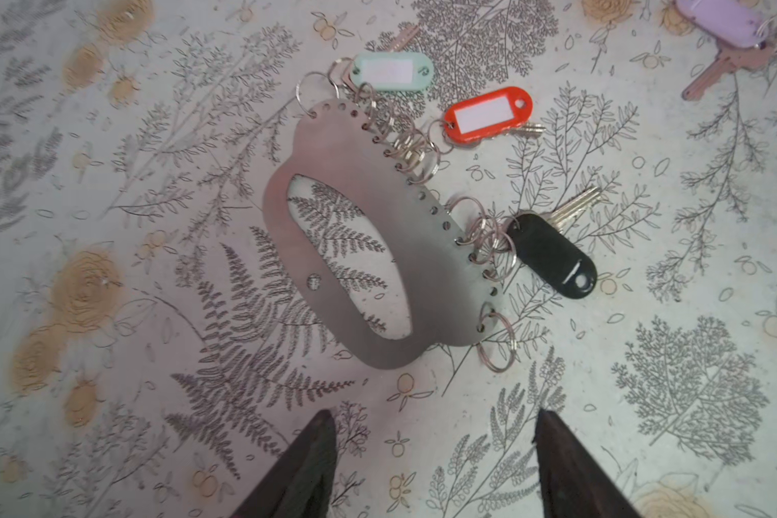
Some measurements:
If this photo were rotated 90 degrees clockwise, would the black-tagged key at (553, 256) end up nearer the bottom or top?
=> Bottom.
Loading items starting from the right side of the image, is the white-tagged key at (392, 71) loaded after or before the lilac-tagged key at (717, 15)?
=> After.
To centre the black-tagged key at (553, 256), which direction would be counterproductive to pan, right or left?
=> Left.
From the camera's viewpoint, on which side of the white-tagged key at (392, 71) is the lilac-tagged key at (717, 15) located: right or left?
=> Right.
